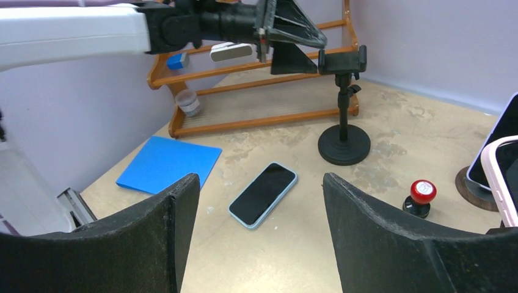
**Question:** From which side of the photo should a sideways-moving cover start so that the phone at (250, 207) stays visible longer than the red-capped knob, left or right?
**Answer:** Right.

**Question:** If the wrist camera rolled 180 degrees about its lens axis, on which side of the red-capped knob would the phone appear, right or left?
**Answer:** Right.

